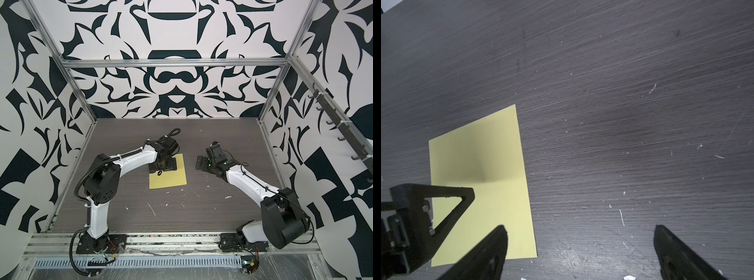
Is the paper at [482, 159] further left than the gripper is? Return a boolean.
True
The paper at [482, 159] — depth in centimetres?
24.3 cm.
